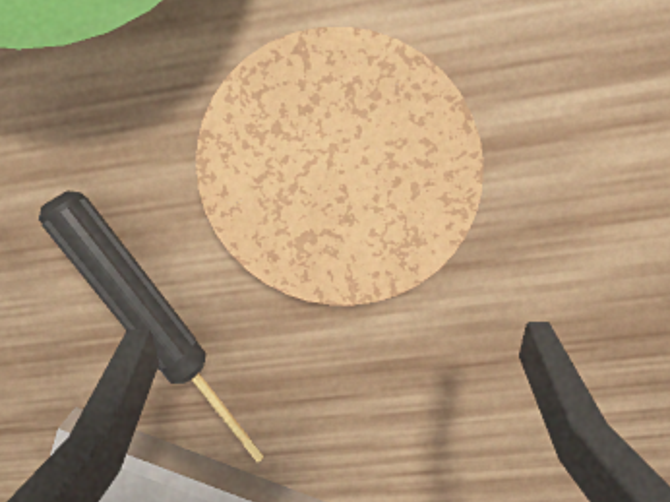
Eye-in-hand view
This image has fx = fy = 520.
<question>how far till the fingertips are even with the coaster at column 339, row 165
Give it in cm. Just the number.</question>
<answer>5.7</answer>
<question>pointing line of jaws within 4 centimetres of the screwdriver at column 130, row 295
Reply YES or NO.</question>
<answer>NO.</answer>
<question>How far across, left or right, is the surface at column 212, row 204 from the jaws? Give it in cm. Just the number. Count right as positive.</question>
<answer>-4.3</answer>
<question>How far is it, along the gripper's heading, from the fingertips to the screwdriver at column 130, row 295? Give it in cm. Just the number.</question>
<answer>4.3</answer>
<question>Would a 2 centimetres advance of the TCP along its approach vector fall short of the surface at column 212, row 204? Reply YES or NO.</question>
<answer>YES.</answer>
